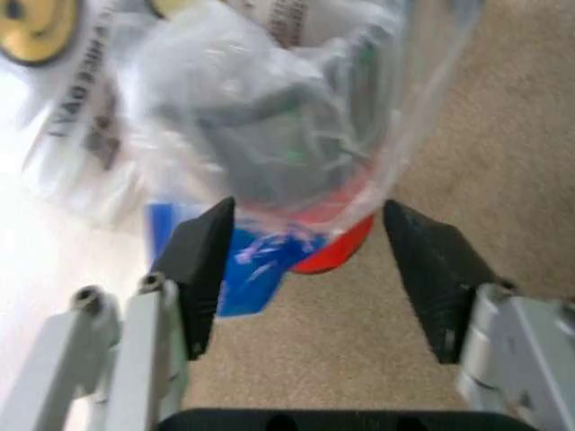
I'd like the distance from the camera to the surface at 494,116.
42 cm or so.
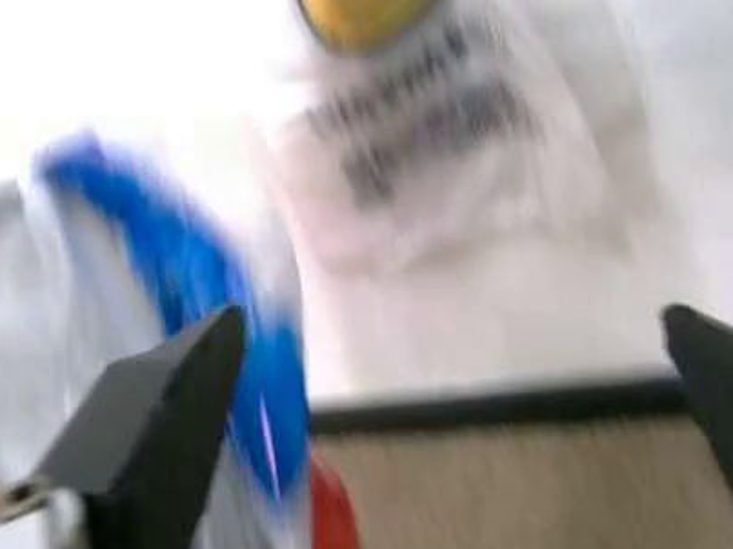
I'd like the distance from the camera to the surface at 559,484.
58 cm or so.
